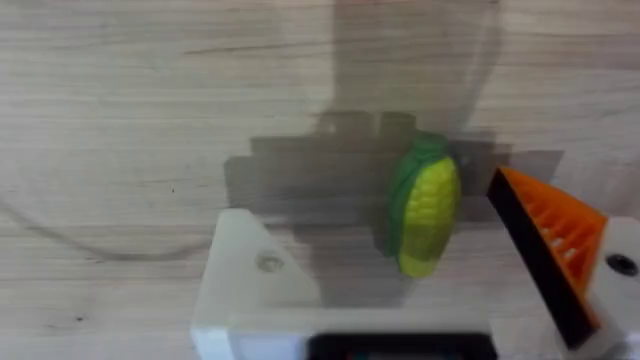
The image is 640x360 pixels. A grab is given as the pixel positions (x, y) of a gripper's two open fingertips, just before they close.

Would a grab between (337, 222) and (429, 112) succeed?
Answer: No

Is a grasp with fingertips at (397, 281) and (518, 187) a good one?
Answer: No

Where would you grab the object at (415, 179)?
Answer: [[362, 191], [458, 210]]

